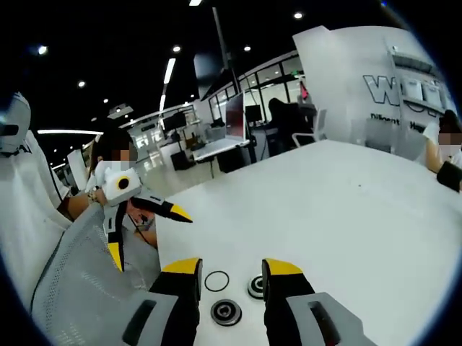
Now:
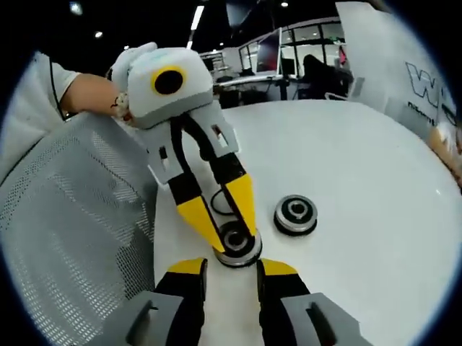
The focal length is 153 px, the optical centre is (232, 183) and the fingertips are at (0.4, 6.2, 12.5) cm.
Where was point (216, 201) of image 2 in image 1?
[209, 280]
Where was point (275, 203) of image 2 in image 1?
[247, 281]
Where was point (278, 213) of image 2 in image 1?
[250, 288]
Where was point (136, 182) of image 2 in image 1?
[139, 266]
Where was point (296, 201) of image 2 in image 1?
[260, 279]
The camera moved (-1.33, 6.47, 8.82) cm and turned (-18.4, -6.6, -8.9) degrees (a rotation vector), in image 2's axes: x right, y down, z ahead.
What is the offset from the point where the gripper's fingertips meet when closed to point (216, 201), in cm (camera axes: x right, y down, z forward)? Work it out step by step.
Same point in image 1: (209, 280)
Lens distortion: too large to triangulate
Estimated depth ≈ 17.6 cm
Right of the camera = (x - centre x) · depth / focal length = (216 - 232) · 17.6 / 153 = -1.8 cm
Down from the camera = (y - centre y) · depth / focal length = (201 - 183) · 17.6 / 153 = 2.1 cm
Offset = (right, down, depth) - fingertips = (-1.8, 2.1, 17.6) - (0.4, 6.2, 12.5) = (-2.2, -4.1, 5.1) cm
If I closed now, would that point be between the fingertips? no
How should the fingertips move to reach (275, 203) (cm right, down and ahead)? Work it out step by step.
Same point in image 1: (247, 281)
Lens distortion: too large to triangulate
Estimated depth ≈ 16.2 cm
Right of the camera = (x - centre x) · depth / focal length = (275 - 232) · 16.2 / 153 = 4.6 cm
Down from the camera = (y - centre y) · depth / focal length = (203 - 183) · 16.2 / 153 = 2.1 cm
Offset = (right, down, depth) - fingertips = (4.6, 2.1, 16.2) - (0.4, 6.2, 12.5) = (4.2, -4.1, 3.7) cm
If I closed now, would that point be between the fingertips? no
